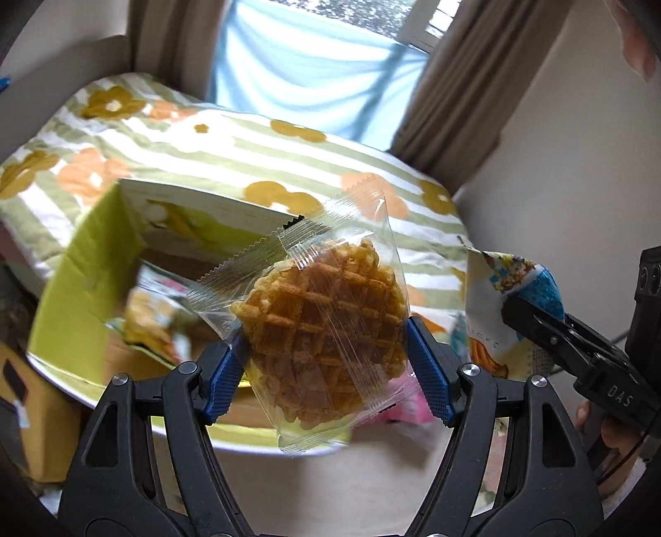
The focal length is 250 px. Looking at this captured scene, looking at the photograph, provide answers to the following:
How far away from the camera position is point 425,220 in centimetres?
105.3

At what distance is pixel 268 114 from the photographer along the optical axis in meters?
1.34

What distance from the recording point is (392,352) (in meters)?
0.11

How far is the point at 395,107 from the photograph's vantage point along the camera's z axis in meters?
1.30

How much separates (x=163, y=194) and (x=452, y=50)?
133.3 cm

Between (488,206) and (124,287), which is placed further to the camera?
(488,206)

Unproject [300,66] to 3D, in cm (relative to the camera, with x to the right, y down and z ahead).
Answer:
(-16.1, -102.9, 112.6)

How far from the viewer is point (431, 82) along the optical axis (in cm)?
98.8

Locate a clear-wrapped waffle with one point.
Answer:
(326, 331)

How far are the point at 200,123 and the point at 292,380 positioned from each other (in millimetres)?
1121

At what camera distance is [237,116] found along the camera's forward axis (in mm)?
1014

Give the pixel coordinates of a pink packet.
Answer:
(409, 409)

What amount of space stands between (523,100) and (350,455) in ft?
5.54

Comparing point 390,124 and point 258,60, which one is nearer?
point 258,60

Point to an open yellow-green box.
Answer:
[82, 264]

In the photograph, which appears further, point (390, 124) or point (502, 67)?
point (390, 124)

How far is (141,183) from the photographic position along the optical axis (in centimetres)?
27.1

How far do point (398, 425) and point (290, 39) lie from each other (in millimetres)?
1603

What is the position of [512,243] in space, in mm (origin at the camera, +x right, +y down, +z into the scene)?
(839, -41, 950)

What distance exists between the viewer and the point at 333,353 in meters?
0.10
